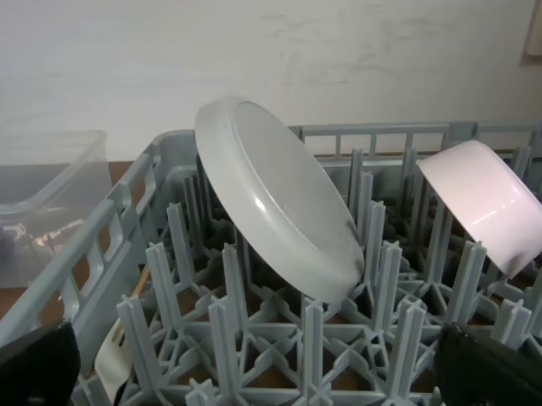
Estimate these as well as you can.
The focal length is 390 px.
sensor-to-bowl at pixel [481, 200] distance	28 centimeters.
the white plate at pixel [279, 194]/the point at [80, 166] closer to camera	The white plate at pixel [279, 194].
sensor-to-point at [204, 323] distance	30 centimeters.
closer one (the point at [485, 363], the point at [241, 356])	The point at [485, 363].
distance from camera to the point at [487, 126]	42 centimeters.
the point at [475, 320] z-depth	31 centimeters.
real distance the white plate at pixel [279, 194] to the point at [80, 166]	24 centimeters.
